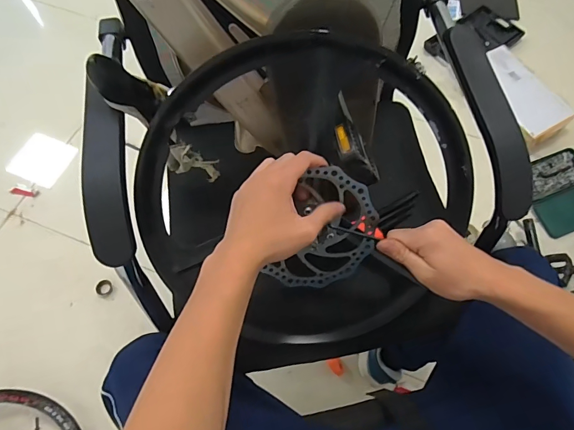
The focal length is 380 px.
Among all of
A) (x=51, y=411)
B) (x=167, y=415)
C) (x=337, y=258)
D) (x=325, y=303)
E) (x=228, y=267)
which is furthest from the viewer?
(x=51, y=411)

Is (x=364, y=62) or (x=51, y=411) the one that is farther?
(x=51, y=411)

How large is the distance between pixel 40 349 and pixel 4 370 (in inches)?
3.09

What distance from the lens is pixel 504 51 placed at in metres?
1.281

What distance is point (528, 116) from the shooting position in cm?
122.8

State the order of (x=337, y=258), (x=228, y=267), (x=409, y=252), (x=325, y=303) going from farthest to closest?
(x=325, y=303), (x=337, y=258), (x=409, y=252), (x=228, y=267)

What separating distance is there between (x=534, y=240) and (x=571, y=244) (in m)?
0.140

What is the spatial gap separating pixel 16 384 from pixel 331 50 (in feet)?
3.397

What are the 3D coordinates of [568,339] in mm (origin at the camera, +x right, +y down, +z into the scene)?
(251, 112, 325)

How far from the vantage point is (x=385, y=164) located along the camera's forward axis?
2.302 feet

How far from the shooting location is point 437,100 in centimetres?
42.5

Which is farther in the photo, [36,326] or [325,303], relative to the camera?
[36,326]

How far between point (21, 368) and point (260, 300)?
2.405ft

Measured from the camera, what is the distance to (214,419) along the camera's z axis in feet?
0.913

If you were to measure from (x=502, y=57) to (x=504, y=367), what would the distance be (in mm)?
1157

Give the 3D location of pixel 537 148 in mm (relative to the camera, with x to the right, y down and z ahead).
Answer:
(813, -215, 1192)

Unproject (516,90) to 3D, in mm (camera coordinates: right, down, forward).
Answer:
(764, -413, 1225)

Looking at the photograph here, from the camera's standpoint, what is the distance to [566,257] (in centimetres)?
99.3

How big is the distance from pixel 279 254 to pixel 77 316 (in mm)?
902

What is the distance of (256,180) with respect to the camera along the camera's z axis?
0.393 meters

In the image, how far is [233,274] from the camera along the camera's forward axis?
1.066 feet

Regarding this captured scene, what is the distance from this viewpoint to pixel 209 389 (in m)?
0.281

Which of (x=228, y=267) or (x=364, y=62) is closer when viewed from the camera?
(x=228, y=267)
